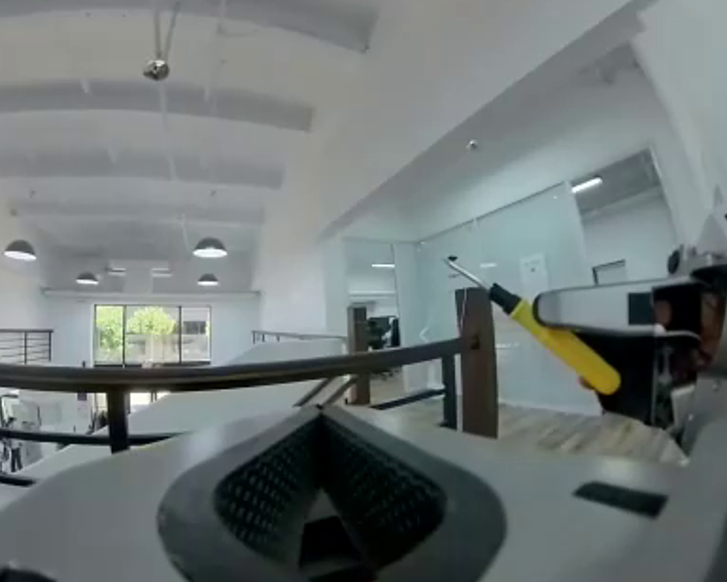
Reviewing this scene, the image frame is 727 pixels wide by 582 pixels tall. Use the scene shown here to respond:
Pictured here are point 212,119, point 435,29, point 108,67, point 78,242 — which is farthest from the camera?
point 78,242

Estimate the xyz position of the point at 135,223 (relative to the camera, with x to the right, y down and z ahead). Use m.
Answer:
(-5.011, -1.402, 4.975)

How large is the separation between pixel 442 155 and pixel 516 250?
85.09 inches

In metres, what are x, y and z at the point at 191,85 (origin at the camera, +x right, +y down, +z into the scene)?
(-2.057, -2.512, 2.572)

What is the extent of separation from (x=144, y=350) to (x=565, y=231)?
8779mm

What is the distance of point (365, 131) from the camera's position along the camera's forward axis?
2.41 m

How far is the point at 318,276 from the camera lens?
4.23 metres

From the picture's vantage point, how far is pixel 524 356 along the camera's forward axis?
352.0 centimetres

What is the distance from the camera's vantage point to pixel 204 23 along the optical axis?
166.9cm

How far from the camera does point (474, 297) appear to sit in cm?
170.9

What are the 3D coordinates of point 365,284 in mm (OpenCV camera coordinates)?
(37, -113, 4992)

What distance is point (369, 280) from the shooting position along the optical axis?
16.458 ft

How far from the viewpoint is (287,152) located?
4.29 meters

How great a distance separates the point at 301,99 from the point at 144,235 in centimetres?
511.0

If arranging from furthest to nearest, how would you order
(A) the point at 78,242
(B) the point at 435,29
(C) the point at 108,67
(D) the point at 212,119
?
(A) the point at 78,242
(D) the point at 212,119
(C) the point at 108,67
(B) the point at 435,29

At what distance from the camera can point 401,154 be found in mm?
2003

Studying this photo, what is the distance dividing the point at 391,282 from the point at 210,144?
12.715 feet

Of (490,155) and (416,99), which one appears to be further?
(490,155)

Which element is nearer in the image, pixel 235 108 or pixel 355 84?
pixel 355 84

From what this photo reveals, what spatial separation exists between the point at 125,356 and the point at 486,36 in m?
8.86

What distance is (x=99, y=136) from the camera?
2786 millimetres

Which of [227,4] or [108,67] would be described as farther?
[108,67]

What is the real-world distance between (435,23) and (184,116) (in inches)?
130.15
